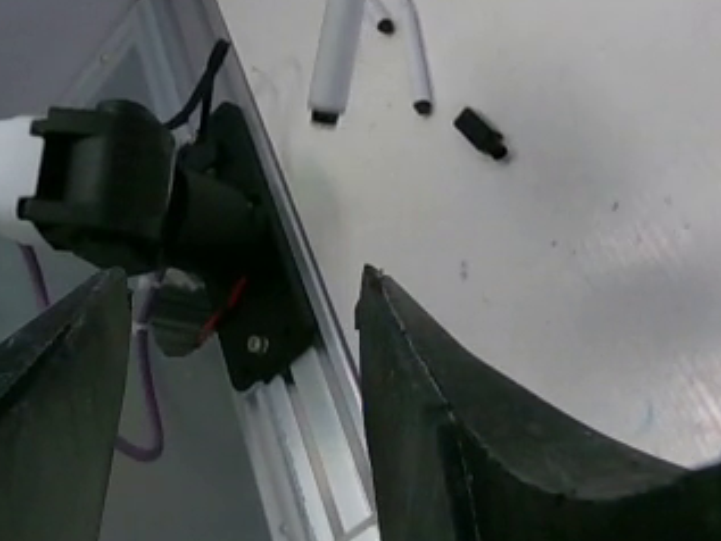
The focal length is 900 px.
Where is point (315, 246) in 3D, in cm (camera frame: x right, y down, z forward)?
(-2.8, -1.5, 54.0)

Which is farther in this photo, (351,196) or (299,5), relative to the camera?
(299,5)

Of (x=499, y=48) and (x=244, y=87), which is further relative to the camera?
(x=244, y=87)

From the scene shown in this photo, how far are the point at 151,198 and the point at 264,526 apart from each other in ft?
0.645

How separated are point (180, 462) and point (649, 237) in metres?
0.333

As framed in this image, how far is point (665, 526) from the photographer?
0.045 metres

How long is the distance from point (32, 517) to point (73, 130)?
1.311ft

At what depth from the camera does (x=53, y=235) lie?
1.510 feet

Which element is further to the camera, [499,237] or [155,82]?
[155,82]

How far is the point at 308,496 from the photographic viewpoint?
1.638 ft

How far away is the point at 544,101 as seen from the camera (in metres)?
0.447

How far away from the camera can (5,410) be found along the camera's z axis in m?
0.088

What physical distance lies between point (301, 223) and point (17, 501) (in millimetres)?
468

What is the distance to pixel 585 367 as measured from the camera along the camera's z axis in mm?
406

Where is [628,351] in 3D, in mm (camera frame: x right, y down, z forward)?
(112, 33, 393)

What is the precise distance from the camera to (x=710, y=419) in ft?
1.201

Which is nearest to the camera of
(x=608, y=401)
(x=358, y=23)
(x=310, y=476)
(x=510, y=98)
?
(x=358, y=23)

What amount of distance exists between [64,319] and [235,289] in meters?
0.441

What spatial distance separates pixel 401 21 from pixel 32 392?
1.533 feet

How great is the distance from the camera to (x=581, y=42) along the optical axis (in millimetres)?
439

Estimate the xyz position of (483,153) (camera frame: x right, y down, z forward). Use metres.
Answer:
(0.063, -0.061, 0.466)

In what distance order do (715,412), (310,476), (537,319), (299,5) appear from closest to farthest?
(715,412) < (537,319) < (310,476) < (299,5)

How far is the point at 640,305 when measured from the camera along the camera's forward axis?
394 millimetres
